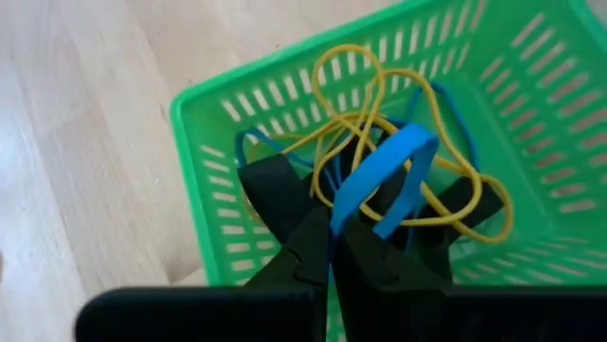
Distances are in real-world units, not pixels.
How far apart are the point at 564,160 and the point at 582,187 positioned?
0.040 feet

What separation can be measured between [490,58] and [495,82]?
0.01m

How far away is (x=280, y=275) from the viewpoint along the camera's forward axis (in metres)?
0.06

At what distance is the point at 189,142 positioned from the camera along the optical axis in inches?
4.59

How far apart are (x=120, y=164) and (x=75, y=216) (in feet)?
0.13

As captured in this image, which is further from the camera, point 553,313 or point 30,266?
point 30,266

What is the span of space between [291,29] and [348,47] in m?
0.08

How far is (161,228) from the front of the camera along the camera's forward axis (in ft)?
0.55

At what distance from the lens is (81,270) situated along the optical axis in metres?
0.17

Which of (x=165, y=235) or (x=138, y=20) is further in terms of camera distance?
(x=138, y=20)

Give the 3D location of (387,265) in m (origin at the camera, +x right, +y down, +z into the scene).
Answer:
(0.018, 0.020, 0.066)

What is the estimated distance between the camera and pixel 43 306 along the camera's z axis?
0.17 meters

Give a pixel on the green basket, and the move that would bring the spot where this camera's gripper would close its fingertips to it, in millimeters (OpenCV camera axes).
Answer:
[284,104], offset (-19, -48, 32)

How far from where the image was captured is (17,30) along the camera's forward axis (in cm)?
22.6

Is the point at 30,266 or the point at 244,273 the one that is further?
the point at 30,266

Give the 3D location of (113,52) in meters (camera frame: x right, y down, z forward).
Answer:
(-0.128, -0.079, 0.206)

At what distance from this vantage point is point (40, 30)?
22.3 cm

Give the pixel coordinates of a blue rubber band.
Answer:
(379, 161)

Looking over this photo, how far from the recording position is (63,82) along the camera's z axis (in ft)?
0.68
